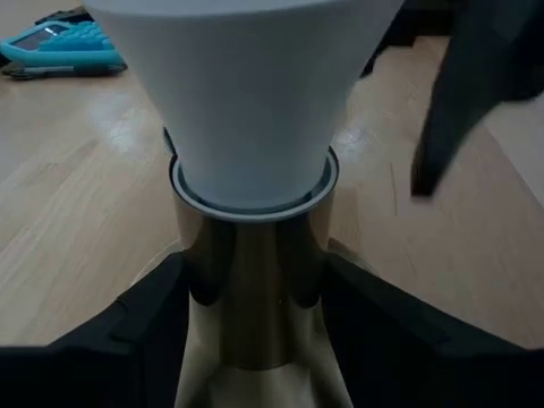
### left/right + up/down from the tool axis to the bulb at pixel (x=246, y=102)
left 6 millimetres and up 51 millimetres

